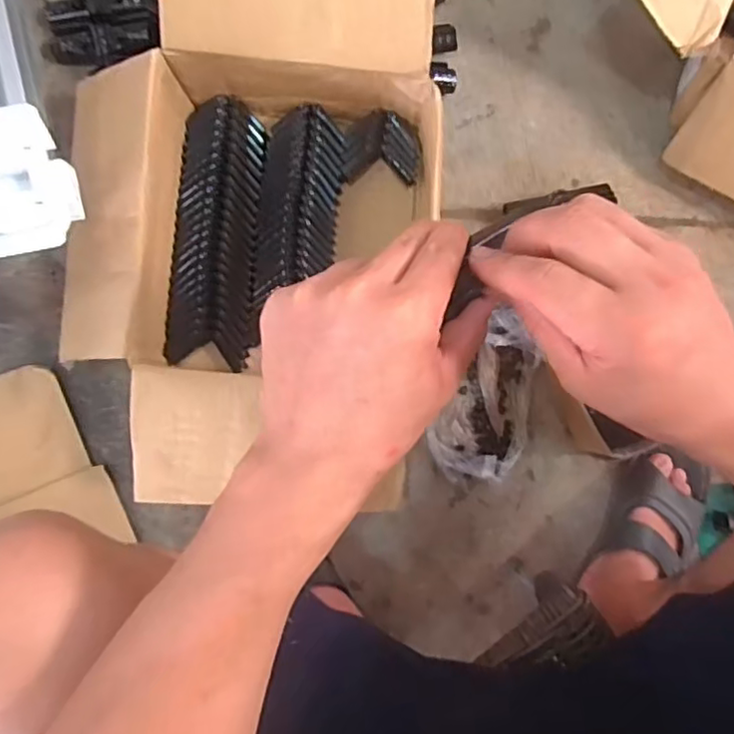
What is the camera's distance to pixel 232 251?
729 millimetres

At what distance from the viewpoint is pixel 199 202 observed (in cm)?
72.6

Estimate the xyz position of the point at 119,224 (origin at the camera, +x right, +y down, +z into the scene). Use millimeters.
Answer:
(-244, -142, 655)

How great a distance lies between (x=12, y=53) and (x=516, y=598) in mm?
783

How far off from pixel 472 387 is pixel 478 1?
0.486 meters

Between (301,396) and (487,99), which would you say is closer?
(301,396)

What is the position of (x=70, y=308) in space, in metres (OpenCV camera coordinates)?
(-0.307, -0.062, 0.695)

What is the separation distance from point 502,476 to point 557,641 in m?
0.224

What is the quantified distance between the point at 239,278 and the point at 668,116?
565mm

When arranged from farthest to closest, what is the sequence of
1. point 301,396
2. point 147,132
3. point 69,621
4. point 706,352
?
point 147,132 > point 69,621 > point 301,396 > point 706,352

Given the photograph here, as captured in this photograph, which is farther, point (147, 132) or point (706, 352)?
point (147, 132)

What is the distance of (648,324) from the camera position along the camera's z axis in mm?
240

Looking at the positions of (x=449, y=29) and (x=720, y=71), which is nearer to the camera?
(x=720, y=71)

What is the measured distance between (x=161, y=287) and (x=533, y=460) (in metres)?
0.470

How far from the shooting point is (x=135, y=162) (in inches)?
25.10

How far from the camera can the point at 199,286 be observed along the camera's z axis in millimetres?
722

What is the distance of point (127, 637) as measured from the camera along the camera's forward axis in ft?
0.998

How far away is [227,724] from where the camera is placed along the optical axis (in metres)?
0.301

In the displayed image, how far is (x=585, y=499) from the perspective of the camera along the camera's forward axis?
75.1 centimetres

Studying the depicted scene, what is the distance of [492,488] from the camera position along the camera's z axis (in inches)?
29.39

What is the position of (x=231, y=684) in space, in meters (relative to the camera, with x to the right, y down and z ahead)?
(-0.060, 0.144, 0.296)

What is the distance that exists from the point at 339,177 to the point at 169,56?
20.8 centimetres

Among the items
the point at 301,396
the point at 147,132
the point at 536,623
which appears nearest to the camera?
the point at 301,396
